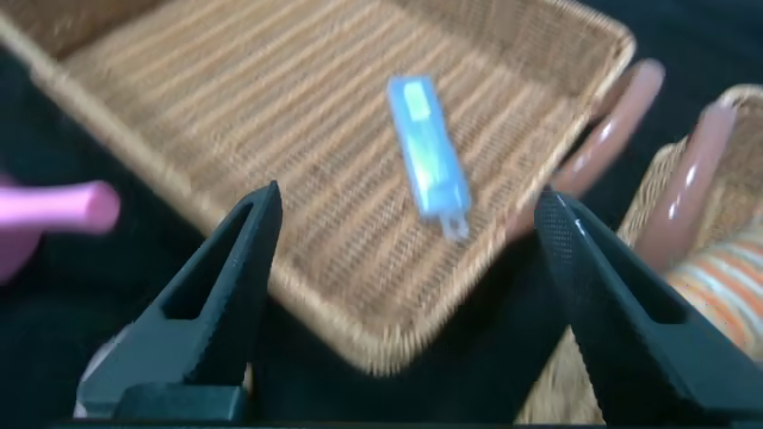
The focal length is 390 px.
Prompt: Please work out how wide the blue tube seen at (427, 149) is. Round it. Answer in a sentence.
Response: A grasp on the blue tube seen at (427, 149) requires a jaw opening of about 4 cm.

